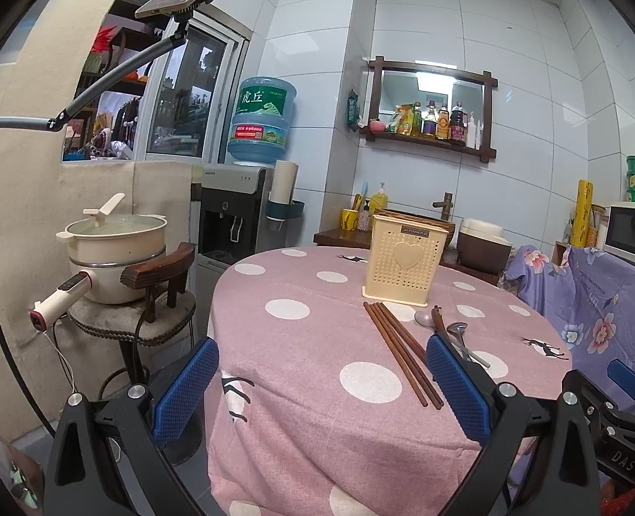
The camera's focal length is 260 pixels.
nearer the camera? pixel (225, 98) or pixel (402, 182)
pixel (225, 98)
nearer the camera? pixel (206, 195) or pixel (305, 341)
pixel (305, 341)
nearer the camera? pixel (285, 302) or pixel (219, 115)
pixel (285, 302)
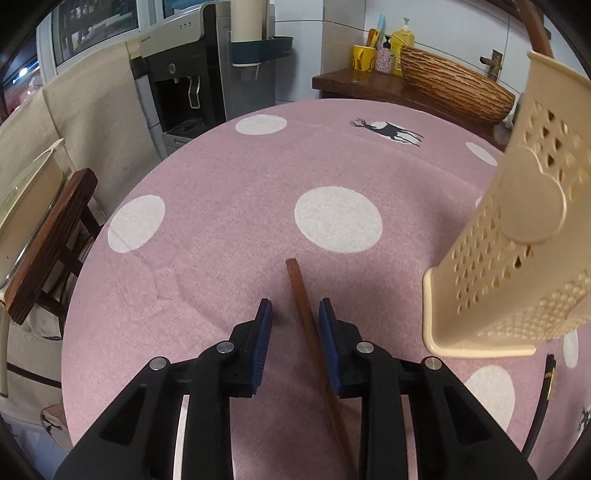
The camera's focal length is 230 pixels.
nearer the camera? pixel (296, 283) or pixel (145, 183)
pixel (296, 283)
nearer the camera? pixel (192, 408) or pixel (129, 334)
pixel (192, 408)
nearer the camera? pixel (416, 354) or pixel (438, 201)
pixel (416, 354)
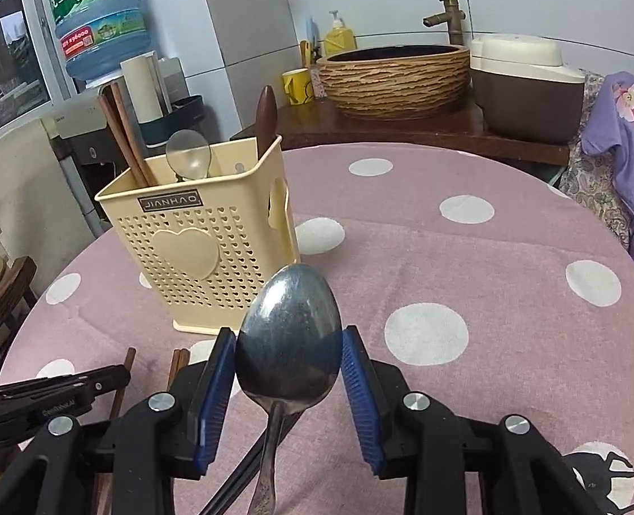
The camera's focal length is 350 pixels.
nearer the camera? pixel (217, 388) or pixel (71, 396)
pixel (217, 388)
nearer the camera? pixel (231, 357) or pixel (195, 109)
pixel (231, 357)
nearer the camera? pixel (8, 144) or pixel (134, 435)
pixel (134, 435)
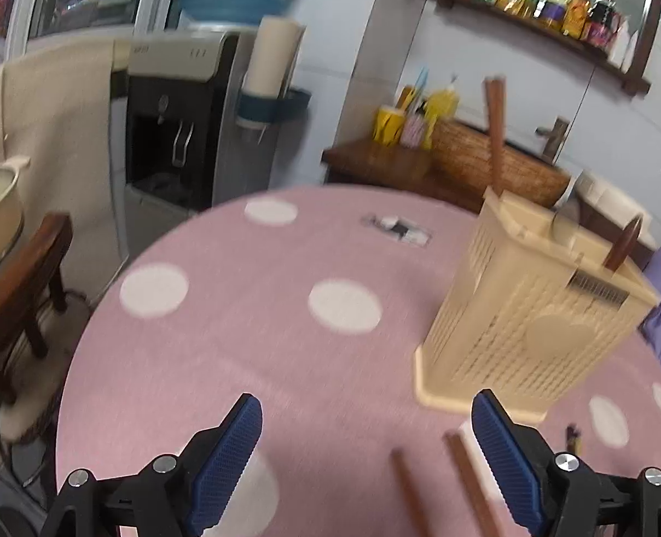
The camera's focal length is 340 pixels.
nearer the camera? pixel (433, 380) or pixel (339, 317)
pixel (433, 380)
nearer the camera? pixel (162, 324) or pixel (532, 443)
pixel (532, 443)
nearer the camera? pixel (467, 457) or pixel (545, 251)
pixel (545, 251)
